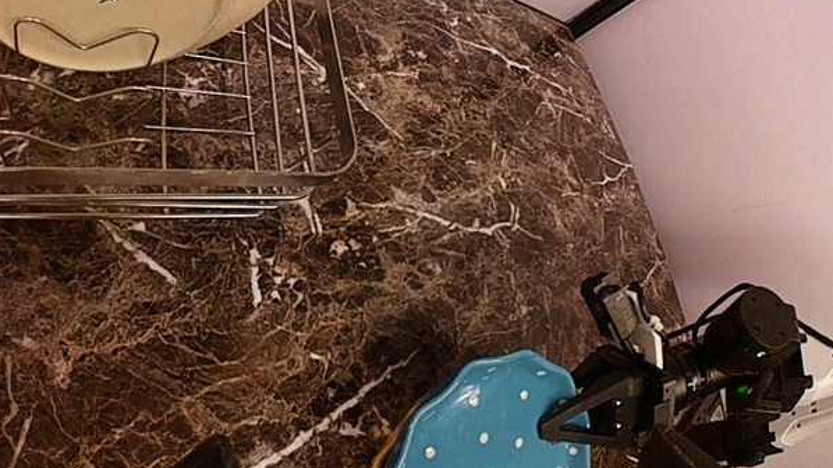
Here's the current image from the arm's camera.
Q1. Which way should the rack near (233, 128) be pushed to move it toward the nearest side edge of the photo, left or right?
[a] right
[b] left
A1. b

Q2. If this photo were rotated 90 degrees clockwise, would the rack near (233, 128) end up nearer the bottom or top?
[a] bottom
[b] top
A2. b

